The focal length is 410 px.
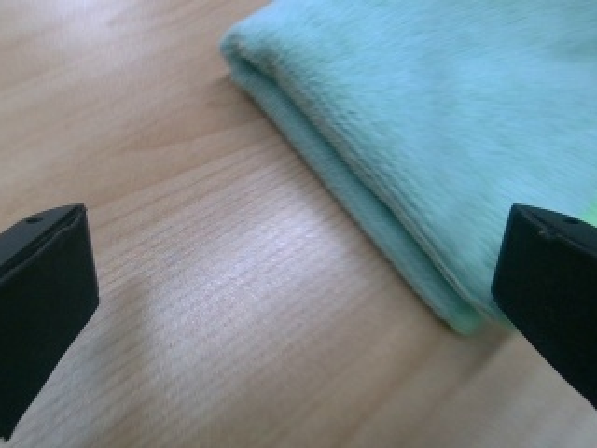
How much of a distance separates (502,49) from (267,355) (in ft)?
0.419

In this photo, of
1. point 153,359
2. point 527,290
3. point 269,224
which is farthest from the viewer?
point 269,224

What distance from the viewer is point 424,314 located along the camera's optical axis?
12.0 centimetres

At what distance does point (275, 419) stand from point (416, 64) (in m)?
0.113

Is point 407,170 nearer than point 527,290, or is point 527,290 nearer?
point 527,290

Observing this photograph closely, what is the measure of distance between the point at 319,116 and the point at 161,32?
0.078 meters

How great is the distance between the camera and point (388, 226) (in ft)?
0.405

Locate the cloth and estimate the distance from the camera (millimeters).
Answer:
(469, 122), 127 millimeters

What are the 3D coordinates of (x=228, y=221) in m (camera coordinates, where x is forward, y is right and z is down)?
(0.124, -0.022, -0.001)

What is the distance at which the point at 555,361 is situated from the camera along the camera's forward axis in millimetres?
75

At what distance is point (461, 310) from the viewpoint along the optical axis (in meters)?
0.116

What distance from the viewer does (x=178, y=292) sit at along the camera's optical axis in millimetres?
113

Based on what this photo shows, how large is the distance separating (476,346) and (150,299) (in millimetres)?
93

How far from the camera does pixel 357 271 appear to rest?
4.83 inches

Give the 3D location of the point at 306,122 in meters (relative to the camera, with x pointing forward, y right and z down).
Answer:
(0.132, 0.002, -0.033)

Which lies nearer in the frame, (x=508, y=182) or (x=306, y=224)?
(x=508, y=182)

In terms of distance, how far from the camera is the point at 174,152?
0.131 metres

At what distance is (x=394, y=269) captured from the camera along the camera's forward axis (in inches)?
4.90
